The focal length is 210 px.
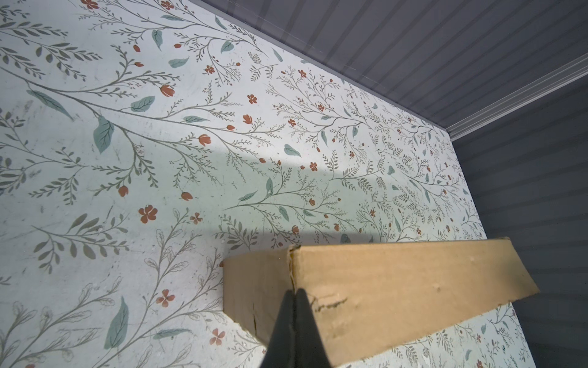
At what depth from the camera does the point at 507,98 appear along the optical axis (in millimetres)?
644

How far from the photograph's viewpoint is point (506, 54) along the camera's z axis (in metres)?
0.509

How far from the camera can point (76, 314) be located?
0.166 m

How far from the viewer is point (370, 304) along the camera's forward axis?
4.39 inches

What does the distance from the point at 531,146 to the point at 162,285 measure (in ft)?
3.063

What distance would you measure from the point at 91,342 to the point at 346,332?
0.205 m

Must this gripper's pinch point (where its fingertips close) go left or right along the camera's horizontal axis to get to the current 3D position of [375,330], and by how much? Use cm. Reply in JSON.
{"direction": "right", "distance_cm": 4.3}

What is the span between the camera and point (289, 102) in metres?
0.372

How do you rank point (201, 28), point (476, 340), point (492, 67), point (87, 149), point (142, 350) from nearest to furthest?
point (142, 350) → point (87, 149) → point (201, 28) → point (476, 340) → point (492, 67)

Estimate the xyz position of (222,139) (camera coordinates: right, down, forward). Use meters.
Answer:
(-0.098, -0.057, 0.282)

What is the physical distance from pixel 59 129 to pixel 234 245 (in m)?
0.200

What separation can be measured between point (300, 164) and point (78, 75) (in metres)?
0.279

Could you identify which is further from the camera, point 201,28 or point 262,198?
point 201,28

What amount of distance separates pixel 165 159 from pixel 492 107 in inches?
36.63

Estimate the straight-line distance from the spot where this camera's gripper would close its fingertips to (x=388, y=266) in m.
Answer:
0.068

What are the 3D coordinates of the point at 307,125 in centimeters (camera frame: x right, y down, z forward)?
(2.3, -9.9, 37.5)

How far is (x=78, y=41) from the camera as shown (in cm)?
23.2

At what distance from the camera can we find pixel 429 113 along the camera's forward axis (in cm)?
70.1

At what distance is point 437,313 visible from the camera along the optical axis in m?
0.132

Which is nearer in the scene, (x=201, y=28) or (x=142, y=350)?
(x=142, y=350)

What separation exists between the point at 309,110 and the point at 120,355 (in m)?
0.385

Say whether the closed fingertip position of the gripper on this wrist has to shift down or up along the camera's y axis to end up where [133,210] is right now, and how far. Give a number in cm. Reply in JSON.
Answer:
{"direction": "up", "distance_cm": 2.6}

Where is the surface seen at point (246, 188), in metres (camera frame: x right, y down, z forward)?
(-0.064, 0.005, 0.276)

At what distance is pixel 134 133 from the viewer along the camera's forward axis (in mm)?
230

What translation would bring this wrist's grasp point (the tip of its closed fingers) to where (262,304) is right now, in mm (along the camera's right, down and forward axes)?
(-19, 17, 31)

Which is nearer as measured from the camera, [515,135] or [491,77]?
[491,77]

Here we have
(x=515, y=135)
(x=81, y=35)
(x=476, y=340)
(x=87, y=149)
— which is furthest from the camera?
(x=515, y=135)
